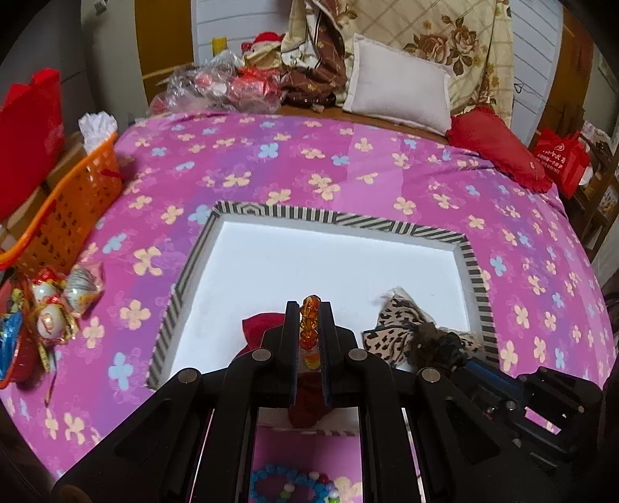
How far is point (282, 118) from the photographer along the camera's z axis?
21.45 inches

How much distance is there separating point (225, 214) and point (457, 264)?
31.5cm

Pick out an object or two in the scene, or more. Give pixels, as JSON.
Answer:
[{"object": "red cushion", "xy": [499, 147]}]

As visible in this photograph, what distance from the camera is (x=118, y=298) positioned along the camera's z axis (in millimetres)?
226

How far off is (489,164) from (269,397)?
0.75 m

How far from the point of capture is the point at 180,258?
0.27 m

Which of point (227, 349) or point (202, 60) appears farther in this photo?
point (202, 60)

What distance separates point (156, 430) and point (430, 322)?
22.0 cm

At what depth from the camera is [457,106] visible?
2.253ft

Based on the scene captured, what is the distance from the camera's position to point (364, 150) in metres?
0.45

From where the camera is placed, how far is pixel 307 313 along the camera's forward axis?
0.429 ft

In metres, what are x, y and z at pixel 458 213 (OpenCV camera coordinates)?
(0.267, -0.071, 0.354)

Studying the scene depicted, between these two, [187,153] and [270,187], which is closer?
[270,187]

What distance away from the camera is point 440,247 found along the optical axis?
0.29 meters

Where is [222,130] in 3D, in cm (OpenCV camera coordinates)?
(-20.1, -29.5, 49.5)

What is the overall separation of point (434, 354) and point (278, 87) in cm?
82.7

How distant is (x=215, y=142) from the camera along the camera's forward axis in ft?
1.48
